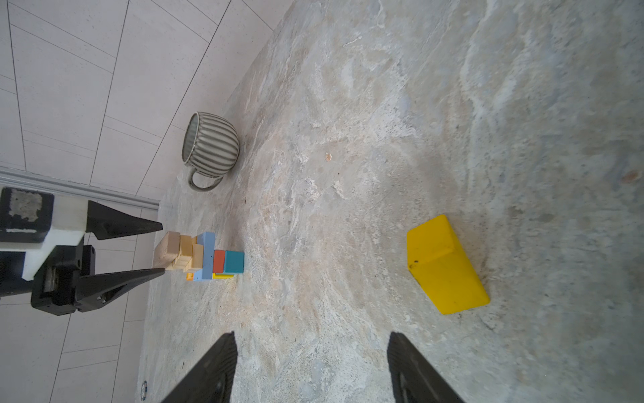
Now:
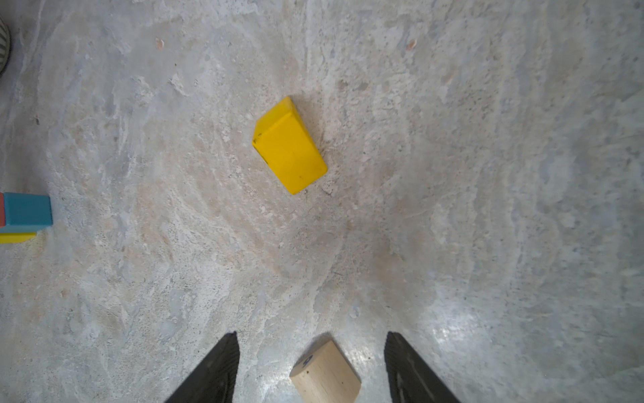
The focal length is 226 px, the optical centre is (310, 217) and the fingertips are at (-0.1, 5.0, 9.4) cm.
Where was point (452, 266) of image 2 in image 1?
out of view
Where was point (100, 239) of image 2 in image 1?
[269, 294]
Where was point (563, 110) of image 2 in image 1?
out of view
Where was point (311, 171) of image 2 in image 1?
[469, 300]
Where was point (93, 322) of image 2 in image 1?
[256, 356]
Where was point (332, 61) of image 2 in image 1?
[501, 185]
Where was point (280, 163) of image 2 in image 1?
[433, 286]
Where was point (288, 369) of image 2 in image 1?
out of view
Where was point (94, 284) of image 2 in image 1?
[261, 327]
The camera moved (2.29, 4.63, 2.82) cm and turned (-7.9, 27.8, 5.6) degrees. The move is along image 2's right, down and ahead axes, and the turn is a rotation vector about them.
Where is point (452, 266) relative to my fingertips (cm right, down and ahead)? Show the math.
In image 1: out of view, so can't triangulate
Depth: about 12.6 cm
Right of the camera: about 8.0 cm
Down from the camera: about 2.6 cm
Offset = (right, down, depth) - fingertips = (8.0, 2.6, 12.6) - (-0.1, 5.0, 9.4) = (8.1, -2.4, 3.2) cm
Between the fingers? no
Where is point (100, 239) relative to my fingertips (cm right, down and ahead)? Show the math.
In image 1: (269, 294)
Lens distortion: small
With the camera's turn undone = (269, 294) rotated by (7.9, -27.8, -5.6) degrees = (147, 284)
Shift in x = 147 - 100 = 47 px
Pixels from centre = 147 - 310 = -163 px
Depth = (focal length * move right - pixels from centre * move ahead) / shift = (226 * 2.29 - (-163) * 2.82) / 47 = (517.54 - (-459.66)) / 47 = 977.2 / 47 = 20.8 cm
Right of the camera: about -19.3 cm
Down from the camera: about 1.8 cm
Offset = (right, down, depth) - fingertips = (-19.3, 1.8, 20.8) - (-0.1, 5.0, 9.4) = (-19.2, -3.2, 11.4) cm
Between the fingers? no
